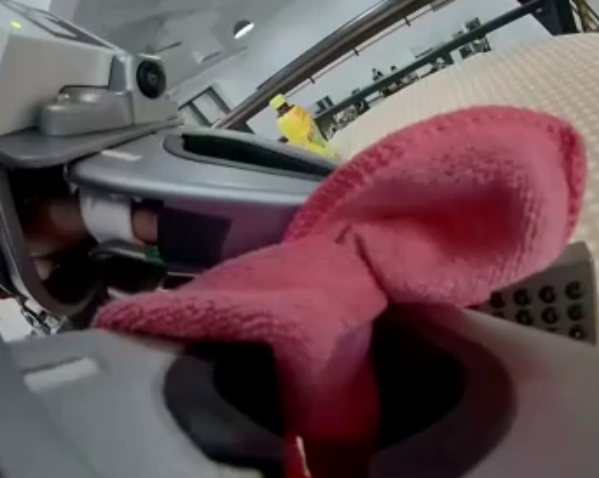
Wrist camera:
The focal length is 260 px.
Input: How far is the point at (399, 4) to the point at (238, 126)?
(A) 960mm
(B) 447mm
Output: (A) 960mm
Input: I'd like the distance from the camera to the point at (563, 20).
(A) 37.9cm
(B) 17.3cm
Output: (A) 37.9cm
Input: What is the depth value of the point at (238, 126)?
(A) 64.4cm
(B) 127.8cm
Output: (B) 127.8cm
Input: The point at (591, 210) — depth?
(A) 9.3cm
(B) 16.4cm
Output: (B) 16.4cm
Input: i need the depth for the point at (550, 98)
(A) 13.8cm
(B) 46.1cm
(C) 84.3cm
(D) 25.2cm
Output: (D) 25.2cm
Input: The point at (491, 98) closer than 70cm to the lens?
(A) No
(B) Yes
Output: (B) Yes
